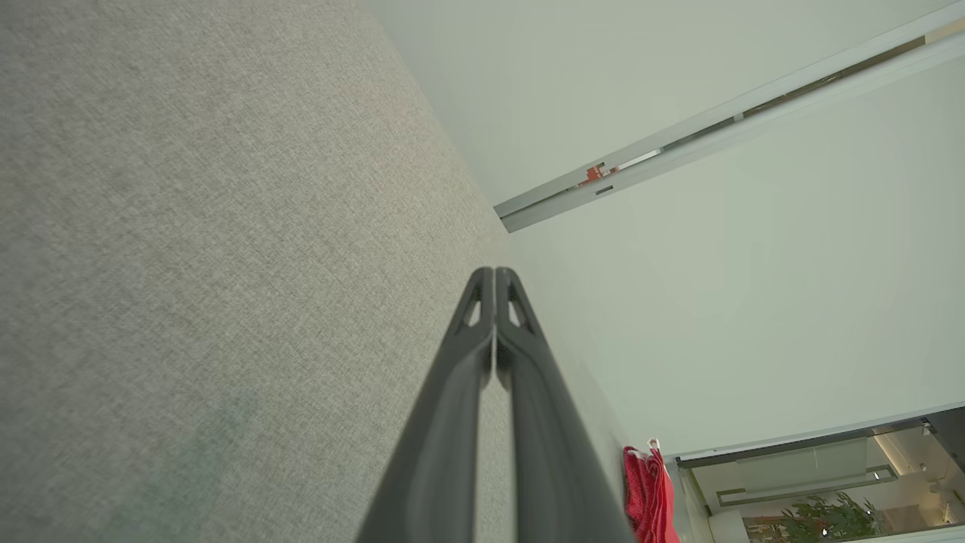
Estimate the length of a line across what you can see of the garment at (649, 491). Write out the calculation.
Real span ≈ 6.3 cm
Edge pixels: (626, 494), (673, 490)
Span in the image = √((673 − 626)² + (494 − 490)²) = 47 px
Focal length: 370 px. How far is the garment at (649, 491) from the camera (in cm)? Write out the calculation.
Depth = focal length × real span ÷ span in the image = 370 × 6.3 ÷ 47 = 49.6 cm
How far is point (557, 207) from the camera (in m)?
0.78
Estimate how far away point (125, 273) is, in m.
0.12
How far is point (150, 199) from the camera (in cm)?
13.4
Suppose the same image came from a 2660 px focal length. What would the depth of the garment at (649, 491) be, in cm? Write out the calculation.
Depth = focal length × real span ÷ span in the image = 2660 × 6.3 ÷ 47 = 356.6 cm
